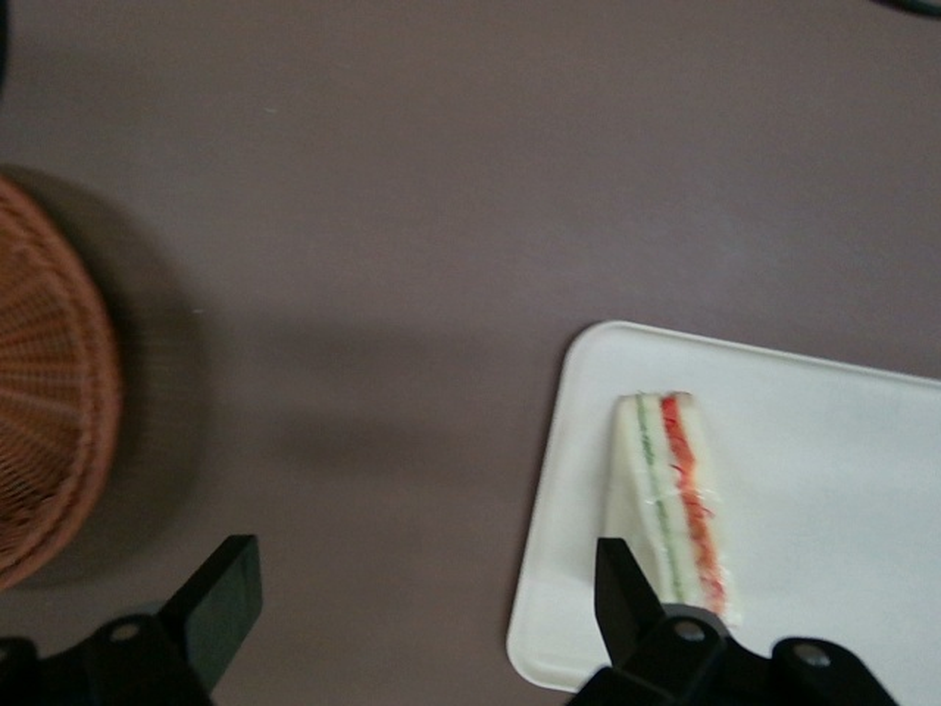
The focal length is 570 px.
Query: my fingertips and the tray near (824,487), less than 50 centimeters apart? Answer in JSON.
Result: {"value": true}
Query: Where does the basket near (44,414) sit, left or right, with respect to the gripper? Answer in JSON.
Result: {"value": "left"}
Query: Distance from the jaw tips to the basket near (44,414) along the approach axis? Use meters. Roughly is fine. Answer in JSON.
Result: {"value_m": 0.22}
